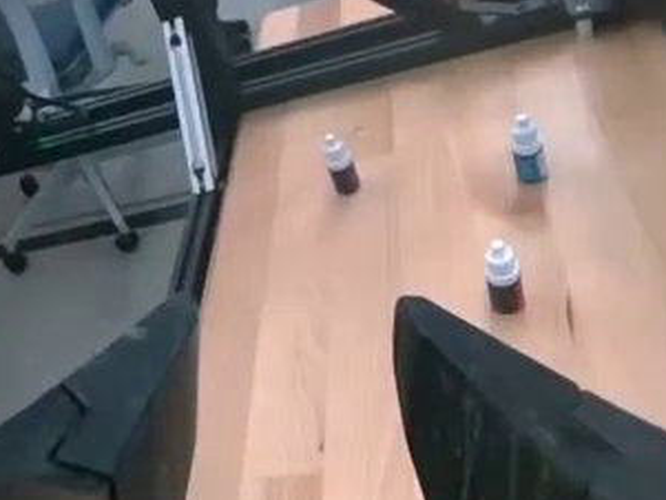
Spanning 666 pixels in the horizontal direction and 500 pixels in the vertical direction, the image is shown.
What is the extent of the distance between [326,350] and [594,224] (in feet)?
0.583

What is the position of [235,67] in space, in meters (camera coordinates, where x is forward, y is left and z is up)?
(0.671, 0.094, 0.174)

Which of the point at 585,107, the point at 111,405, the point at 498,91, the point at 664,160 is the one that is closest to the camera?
the point at 111,405

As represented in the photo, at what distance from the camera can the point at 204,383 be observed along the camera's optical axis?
0.456 meters

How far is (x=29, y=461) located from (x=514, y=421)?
44 mm

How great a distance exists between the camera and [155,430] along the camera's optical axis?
0.242 ft

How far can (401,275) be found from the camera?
0.471 m

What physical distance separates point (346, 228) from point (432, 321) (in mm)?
420

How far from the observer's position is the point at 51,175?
231.7 centimetres

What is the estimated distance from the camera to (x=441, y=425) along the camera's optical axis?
0.089 metres

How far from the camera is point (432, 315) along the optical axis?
0.099 meters

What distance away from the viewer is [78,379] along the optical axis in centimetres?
7.4

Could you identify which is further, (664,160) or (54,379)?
(54,379)

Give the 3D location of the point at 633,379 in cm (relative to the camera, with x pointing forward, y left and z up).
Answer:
(37.7, -14.6, -6.3)

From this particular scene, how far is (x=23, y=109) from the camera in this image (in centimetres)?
70.6

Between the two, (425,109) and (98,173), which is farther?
(98,173)

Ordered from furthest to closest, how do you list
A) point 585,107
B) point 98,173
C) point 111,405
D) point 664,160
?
point 98,173, point 585,107, point 664,160, point 111,405

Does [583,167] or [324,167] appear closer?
[583,167]

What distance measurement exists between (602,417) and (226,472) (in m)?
0.360

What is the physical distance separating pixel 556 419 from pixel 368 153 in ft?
1.668

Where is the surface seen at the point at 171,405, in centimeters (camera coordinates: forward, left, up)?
(8.1, 1.9, -1.8)

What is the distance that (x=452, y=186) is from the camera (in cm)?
51.5

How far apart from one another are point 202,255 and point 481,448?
1.577 feet
